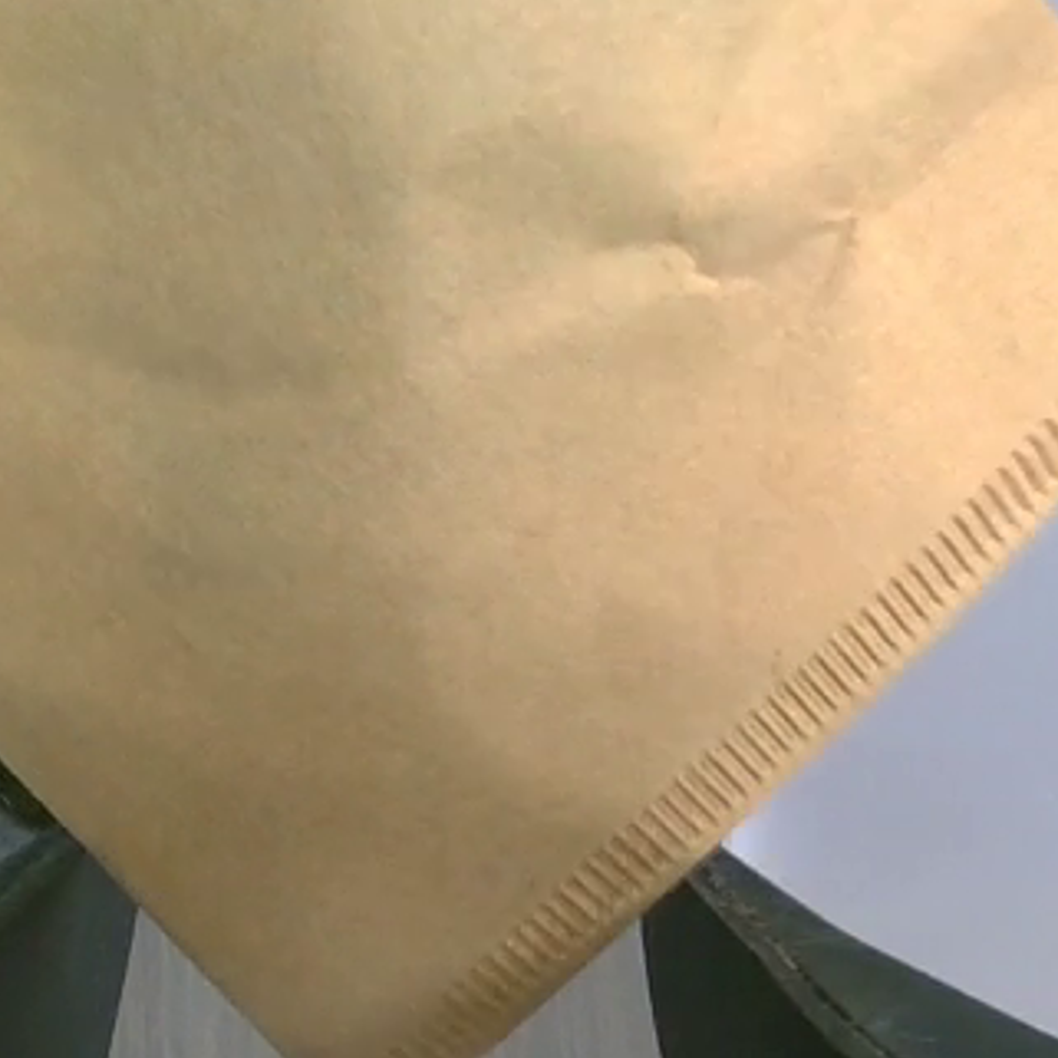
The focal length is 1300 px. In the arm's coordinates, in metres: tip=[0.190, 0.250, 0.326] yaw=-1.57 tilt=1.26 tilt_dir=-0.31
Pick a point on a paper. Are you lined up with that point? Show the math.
Paper: pixel (304, 341)
Going straight down, the gripper lands at: (382, 849)
Error right in the picture ≈ -0.041 m
Error up in the picture ≈ 0.036 m
Picture right, in the arm's axes = (cos(yaw), sin(yaw)) = (cos(-1.57), sin(-1.57)) = (0.001, -1.000)
Picture up, in the arm's axes = (-sin(yaw), cos(yaw)) = (1.000, 0.001)
Move = error right * picture right + error up * picture up = -0.041 * (0.001, -1.000) + 0.036 * (1.000, 0.001) = (0.036, 0.041) m
Target = tip + move = (0.190, 0.250) + (0.036, 0.041) = (0.226, 0.291) m
Length of the move = sqrt(0.036^2 + 0.041^2) = 0.055 m
Lined up (within 0.02 m)? 0.055 >= 0.02, so no
